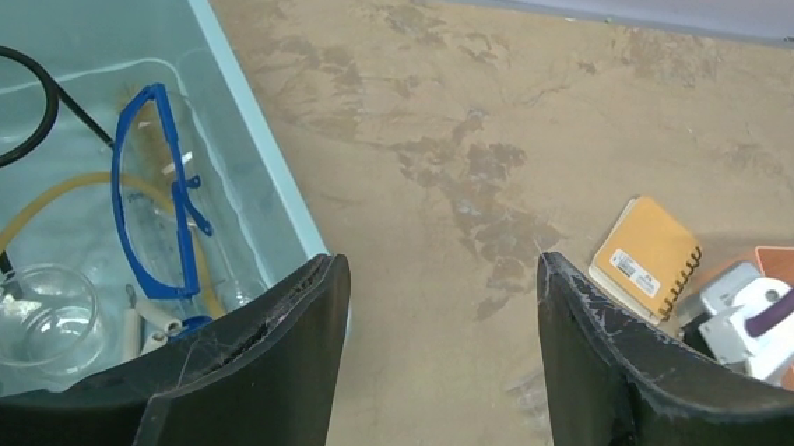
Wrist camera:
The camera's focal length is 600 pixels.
Question: If the tan spiral notebook seen at column 643, row 267 and the tube seen at column 91, row 179 are sorted by x with reverse=True, which ends up last, the tan spiral notebook seen at column 643, row 267 or the tube seen at column 91, row 179?
Answer: the tube

Question: Someone faces the lens and wants the tube seen at column 91, row 179. Starting from the tan spiral notebook seen at column 643, row 267, which way should they reach, their left or right?
Answer: right

